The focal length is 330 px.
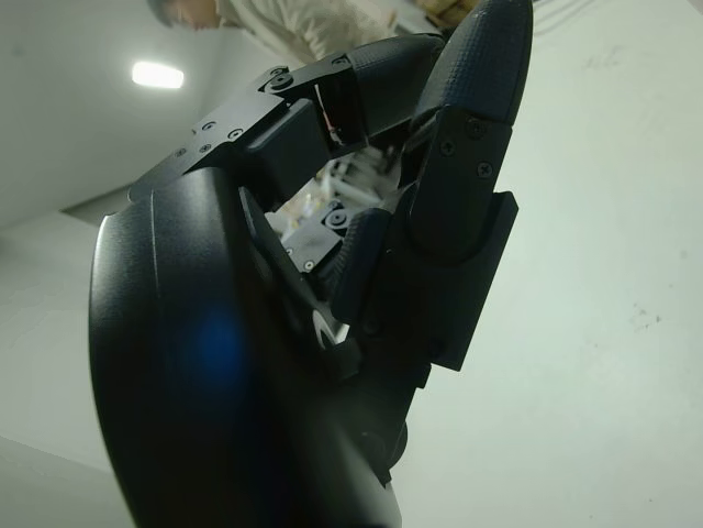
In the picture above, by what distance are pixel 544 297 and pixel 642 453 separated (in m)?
0.12

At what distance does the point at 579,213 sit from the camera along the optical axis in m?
0.26

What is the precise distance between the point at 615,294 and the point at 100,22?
10.183 feet

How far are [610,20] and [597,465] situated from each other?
393 mm

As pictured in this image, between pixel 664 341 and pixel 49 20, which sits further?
pixel 49 20

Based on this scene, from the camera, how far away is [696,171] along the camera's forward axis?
0.19 meters

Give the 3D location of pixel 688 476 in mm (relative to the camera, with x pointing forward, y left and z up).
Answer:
(143, -161, -103)

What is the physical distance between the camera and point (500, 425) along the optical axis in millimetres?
246

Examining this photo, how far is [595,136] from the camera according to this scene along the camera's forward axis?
0.905 ft

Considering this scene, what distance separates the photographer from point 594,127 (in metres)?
0.28

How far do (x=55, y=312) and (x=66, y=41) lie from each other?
174.5 centimetres

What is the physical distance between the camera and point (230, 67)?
10.527 ft

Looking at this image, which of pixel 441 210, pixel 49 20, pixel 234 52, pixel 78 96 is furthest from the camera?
pixel 234 52

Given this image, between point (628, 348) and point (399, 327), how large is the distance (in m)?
0.20

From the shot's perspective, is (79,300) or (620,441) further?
(79,300)

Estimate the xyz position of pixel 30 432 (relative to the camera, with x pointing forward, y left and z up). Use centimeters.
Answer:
(143.0, 141.9, -80.2)

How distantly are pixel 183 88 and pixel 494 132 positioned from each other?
361.7cm

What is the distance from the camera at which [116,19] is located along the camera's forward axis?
87.44 inches

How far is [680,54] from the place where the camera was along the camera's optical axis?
0.752 ft

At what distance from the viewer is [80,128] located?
2.48 m

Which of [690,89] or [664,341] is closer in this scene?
[664,341]

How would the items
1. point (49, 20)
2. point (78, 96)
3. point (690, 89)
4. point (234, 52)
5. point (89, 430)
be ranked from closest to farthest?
point (690, 89) → point (89, 430) → point (49, 20) → point (78, 96) → point (234, 52)

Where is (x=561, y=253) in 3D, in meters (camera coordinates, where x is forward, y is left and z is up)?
(0.259, -0.174, 0.002)
